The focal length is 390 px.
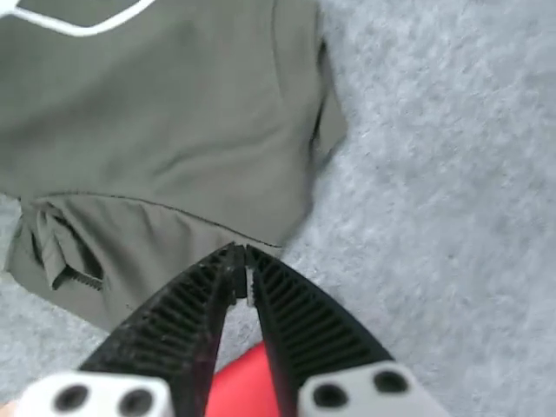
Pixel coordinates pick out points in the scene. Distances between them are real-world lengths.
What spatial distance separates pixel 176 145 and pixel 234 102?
0.038m

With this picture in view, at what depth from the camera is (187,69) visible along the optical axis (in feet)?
0.656

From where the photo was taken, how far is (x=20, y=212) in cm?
21.6

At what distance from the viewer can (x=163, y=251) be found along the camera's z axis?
228mm

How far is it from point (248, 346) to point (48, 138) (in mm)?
165

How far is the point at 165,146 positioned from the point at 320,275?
0.118 meters

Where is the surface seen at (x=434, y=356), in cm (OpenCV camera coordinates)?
(10.8, 10.3, 26.5)

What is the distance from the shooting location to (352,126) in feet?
0.708

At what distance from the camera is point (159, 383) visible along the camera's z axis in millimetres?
76

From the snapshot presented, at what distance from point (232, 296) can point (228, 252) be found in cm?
1.4

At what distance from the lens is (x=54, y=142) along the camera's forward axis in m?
0.205

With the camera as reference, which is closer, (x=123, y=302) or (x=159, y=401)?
(x=159, y=401)

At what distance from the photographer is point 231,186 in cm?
22.0

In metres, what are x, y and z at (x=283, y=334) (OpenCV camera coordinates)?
(0.003, 0.031, 0.093)

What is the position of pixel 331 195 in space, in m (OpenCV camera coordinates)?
(0.034, -0.004, 0.227)

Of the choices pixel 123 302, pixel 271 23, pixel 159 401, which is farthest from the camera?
pixel 123 302

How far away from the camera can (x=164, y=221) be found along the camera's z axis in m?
0.223

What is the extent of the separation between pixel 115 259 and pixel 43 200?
49mm

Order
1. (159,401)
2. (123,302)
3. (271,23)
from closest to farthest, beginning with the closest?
(159,401)
(271,23)
(123,302)

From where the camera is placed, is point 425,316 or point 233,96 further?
point 425,316

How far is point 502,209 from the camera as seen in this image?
0.782 ft

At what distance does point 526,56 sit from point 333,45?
0.348 ft
